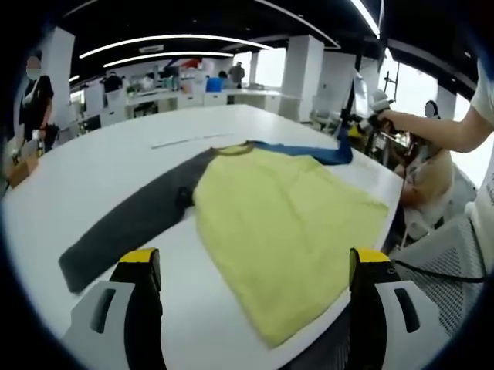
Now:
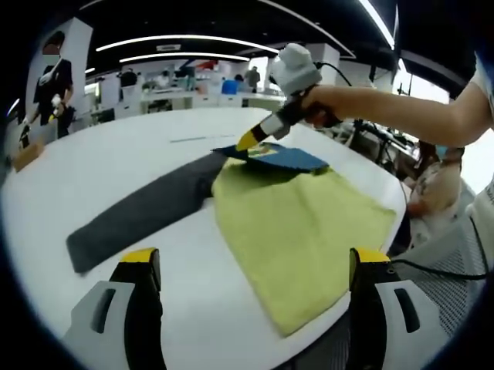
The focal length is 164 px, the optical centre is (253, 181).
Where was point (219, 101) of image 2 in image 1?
[204, 99]
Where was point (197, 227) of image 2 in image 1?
[180, 238]
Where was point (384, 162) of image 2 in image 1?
[373, 150]
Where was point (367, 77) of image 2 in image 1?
[352, 67]
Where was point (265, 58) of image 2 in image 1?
[249, 53]
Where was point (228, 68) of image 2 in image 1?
[212, 66]
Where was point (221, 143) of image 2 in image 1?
[205, 145]
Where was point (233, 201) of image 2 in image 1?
[216, 207]
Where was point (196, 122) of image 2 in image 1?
[179, 124]
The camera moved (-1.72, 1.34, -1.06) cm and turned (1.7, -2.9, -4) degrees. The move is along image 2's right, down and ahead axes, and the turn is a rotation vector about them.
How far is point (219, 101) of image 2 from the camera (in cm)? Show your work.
Same point in image 1: (204, 99)
Lens distortion: too large to triangulate
Estimated depth ≈ 225.0 cm
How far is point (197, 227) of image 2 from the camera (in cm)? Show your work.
Same point in image 1: (180, 238)
Lens distortion: too large to triangulate
Estimated depth ≈ 21.9 cm
